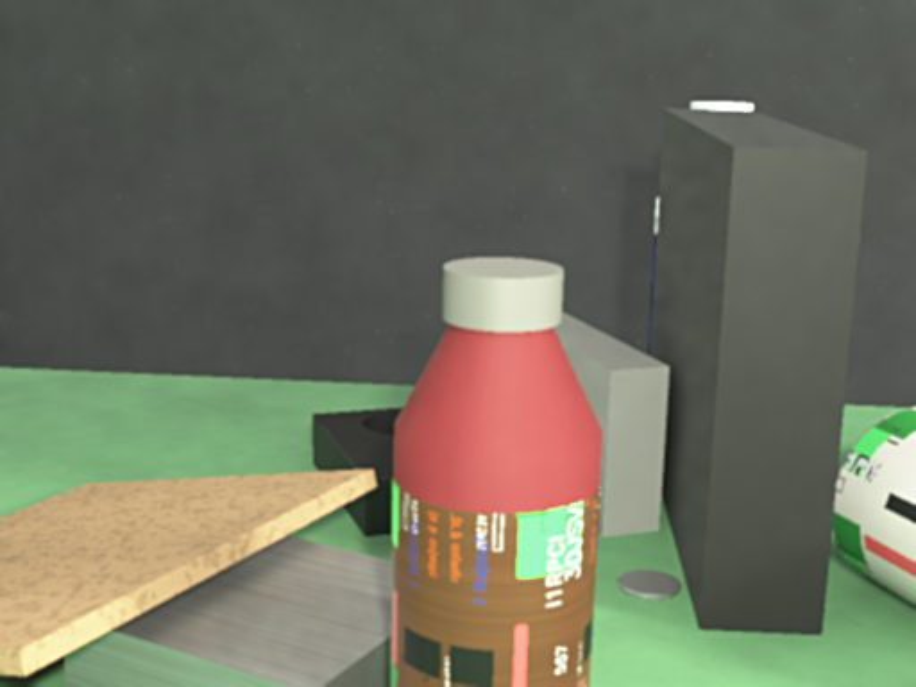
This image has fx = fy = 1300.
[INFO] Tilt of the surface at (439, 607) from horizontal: 90°
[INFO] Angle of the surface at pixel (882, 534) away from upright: 2°
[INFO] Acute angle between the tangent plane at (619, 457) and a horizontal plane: 90°
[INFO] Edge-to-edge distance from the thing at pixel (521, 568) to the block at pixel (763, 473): 8.2 centimeters
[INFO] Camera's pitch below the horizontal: 13°
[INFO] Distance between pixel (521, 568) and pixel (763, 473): 13.6 centimeters
